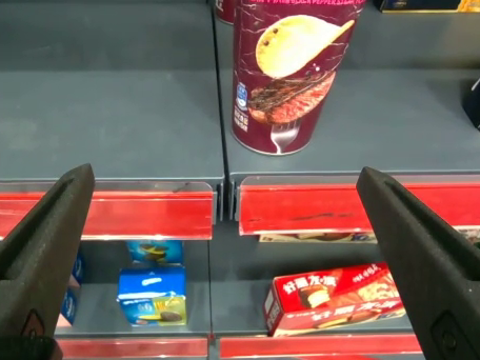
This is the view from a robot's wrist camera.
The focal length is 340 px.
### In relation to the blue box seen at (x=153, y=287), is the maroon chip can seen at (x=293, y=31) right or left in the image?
right

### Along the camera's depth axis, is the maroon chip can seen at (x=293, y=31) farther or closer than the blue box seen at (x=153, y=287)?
closer

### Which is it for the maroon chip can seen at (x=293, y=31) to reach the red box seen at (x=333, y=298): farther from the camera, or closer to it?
farther

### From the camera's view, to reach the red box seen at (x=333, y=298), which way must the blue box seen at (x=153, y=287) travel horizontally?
right

